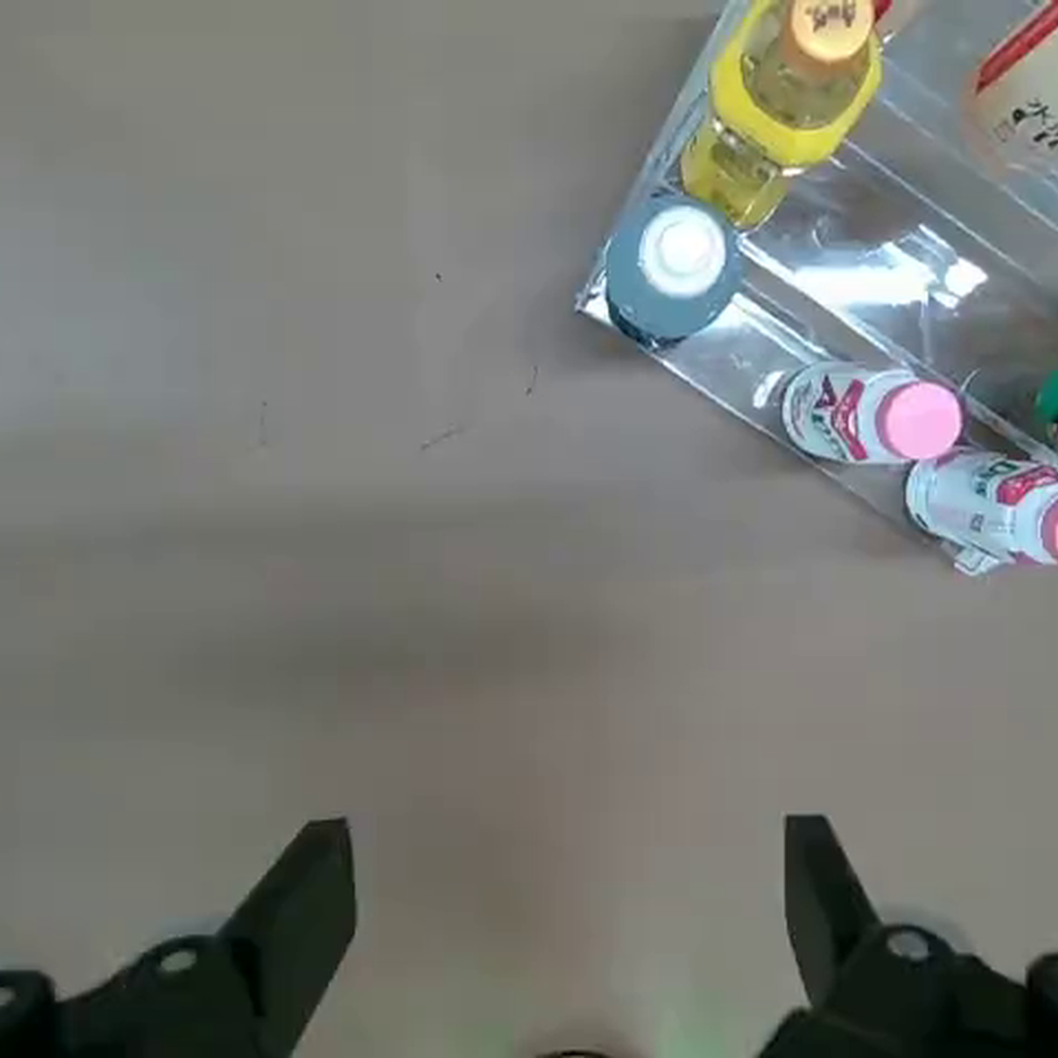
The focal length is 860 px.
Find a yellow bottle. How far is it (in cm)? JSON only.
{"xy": [799, 71], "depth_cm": 30.6}
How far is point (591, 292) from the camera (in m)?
0.600
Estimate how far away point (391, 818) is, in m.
0.671
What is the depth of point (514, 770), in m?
0.666
